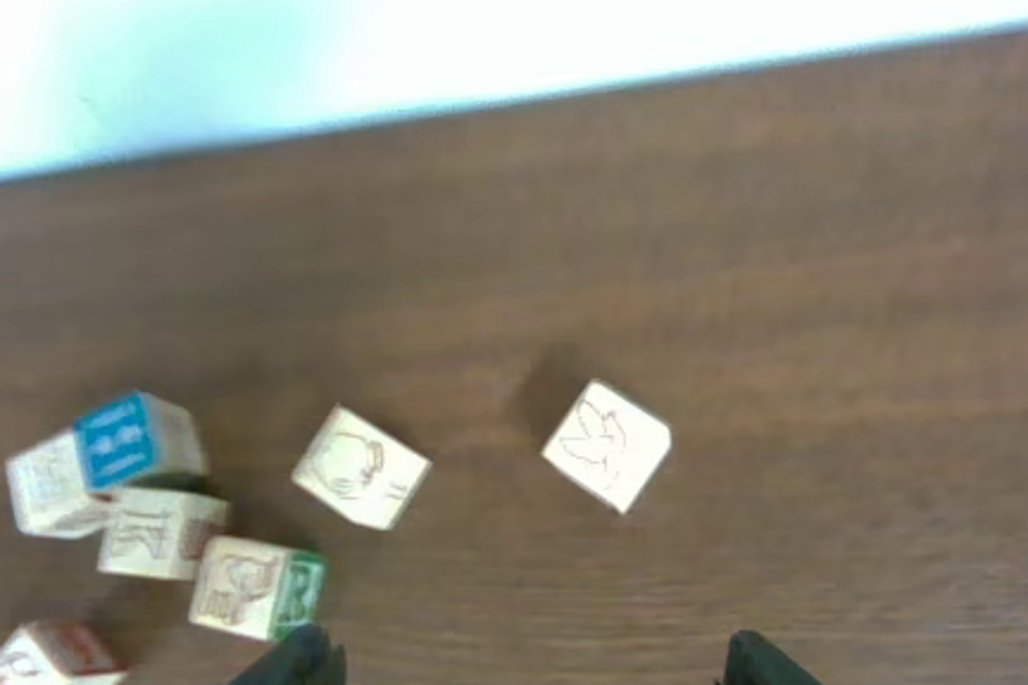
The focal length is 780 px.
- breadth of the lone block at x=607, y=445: 3 cm
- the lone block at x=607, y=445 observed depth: 25 cm
